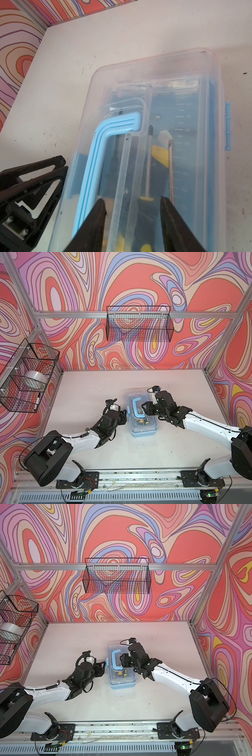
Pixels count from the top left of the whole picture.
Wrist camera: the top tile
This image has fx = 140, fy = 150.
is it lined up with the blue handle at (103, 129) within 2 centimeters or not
no
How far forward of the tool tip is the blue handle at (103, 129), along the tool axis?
6.7 centimeters more.
